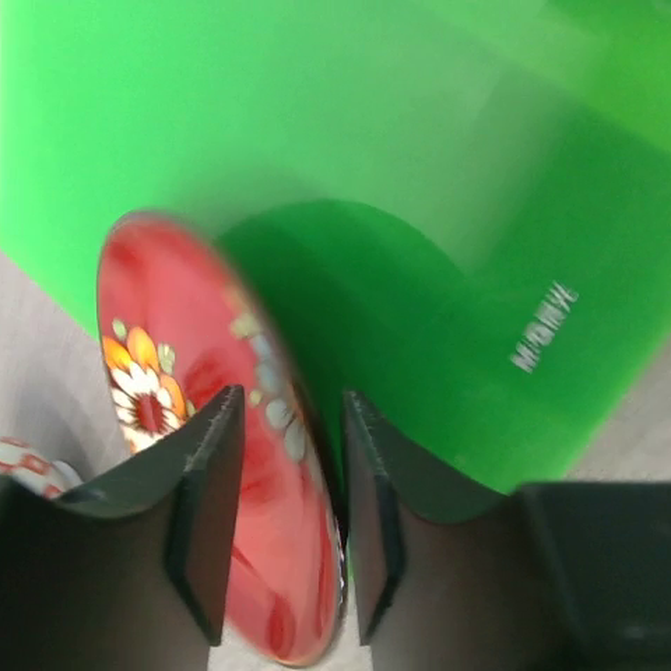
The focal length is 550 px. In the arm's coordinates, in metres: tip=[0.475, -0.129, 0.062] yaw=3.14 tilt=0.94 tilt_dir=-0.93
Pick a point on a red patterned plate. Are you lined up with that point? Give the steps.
Red patterned plate: at (181, 325)
Going straight down, the gripper lands at: (289, 400)
Offset right in the picture ≈ -0.049 m
Offset up in the picture ≈ 0.016 m
Picture right, in the arm's axes = (cos(yaw), sin(yaw)) = (cos(3.14), sin(3.14)) = (-1.000, 0.002)
Picture up, in the arm's axes = (-sin(yaw), cos(yaw)) = (-0.002, -1.000)
Move = offset right · picture right + offset up · picture up = -0.049 · (-1.000, 0.002) + 0.016 · (-0.002, -1.000) = (0.049, -0.016) m
Goal = tip + move = (0.475, -0.129) + (0.049, -0.016) = (0.524, -0.145) m
Distance to move = √(0.049² + (-0.016)²) = 0.052 m
Lined up (within 0.02 m)? 0.052 ≥ 0.02, so no
